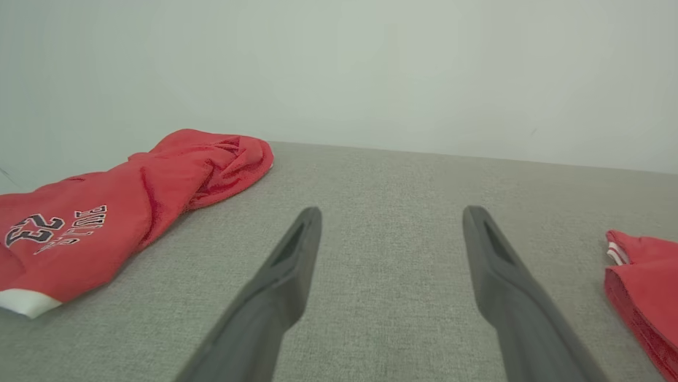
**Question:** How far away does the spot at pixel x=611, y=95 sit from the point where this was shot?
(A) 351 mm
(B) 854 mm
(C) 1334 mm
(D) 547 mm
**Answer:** (D) 547 mm

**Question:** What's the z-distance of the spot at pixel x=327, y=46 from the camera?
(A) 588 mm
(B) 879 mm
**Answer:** (A) 588 mm

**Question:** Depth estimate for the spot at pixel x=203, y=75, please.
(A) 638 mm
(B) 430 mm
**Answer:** (A) 638 mm

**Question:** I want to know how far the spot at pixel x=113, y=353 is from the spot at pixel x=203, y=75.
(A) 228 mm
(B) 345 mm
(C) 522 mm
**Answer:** (C) 522 mm

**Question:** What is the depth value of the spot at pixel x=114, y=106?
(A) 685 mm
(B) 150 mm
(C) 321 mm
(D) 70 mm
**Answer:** (A) 685 mm

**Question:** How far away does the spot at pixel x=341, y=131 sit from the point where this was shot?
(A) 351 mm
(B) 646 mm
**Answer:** (B) 646 mm

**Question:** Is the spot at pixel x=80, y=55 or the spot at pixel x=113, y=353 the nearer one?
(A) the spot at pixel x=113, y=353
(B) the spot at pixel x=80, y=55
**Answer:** (A) the spot at pixel x=113, y=353

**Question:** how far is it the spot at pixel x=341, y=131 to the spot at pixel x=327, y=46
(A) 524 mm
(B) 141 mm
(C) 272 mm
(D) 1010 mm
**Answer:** (B) 141 mm

